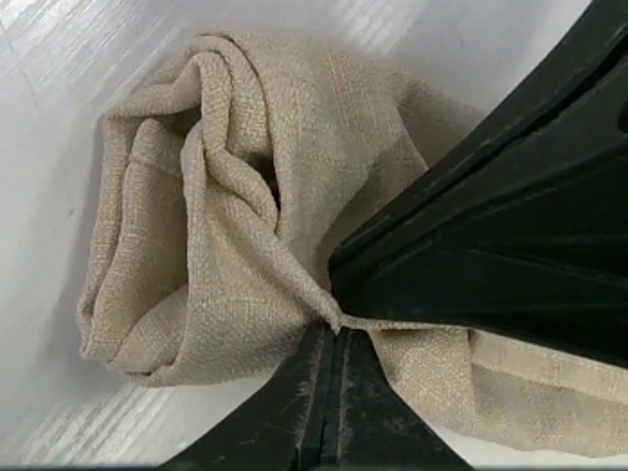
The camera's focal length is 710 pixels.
> Please tell me the depth of point column 488, row 142 as seen from the camera. In millimeters, please.
133 millimetres
> I need to know which is nearer the camera, point column 40, row 236 or point column 402, row 403.
point column 402, row 403
> Compare the depth of point column 71, row 178 and point column 531, row 148; which is closer to the camera?
point column 531, row 148
> Along the viewing direction, how far away is point column 596, row 94? In millimeters, please.
115 millimetres
